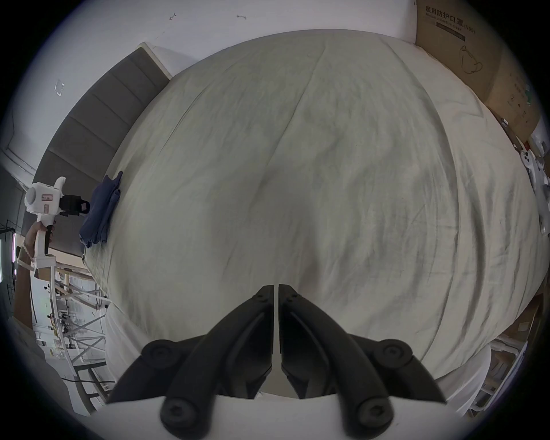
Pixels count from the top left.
how much further is the spot at pixel (168, 204) than the spot at pixel (232, 229) from the cam
(a) 1.0 inches
(b) 0.4 inches
(c) 0.6 inches
(d) 1.6 inches
d
Between the spot at pixel (315, 108) and the spot at pixel (339, 190), what's closest to the camera?
(a) the spot at pixel (339, 190)
(b) the spot at pixel (315, 108)
a
how far between the spot at pixel (339, 190) and the spot at pixel (168, 204)
(a) 8.9 inches
(b) 5.4 inches
a
Which is the more distant of the spot at pixel (379, 253) and the spot at pixel (349, 92)?
(a) the spot at pixel (379, 253)
(b) the spot at pixel (349, 92)
b
Camera distance of the spot at pixel (237, 208)?
(a) 4.3 inches
(b) 6.7 inches
(c) 2.8 inches
b
How much distance lies between the spot at pixel (349, 92) and the spot at pixel (237, 208), point to point?
(a) 14.1 inches
(b) 20.9 inches
(c) 9.5 inches
c
I need the actual distance from the spot at pixel (232, 229) to the spot at pixel (379, 253), not the on-screen one.
(a) 5.6 inches
(b) 3.8 inches
a
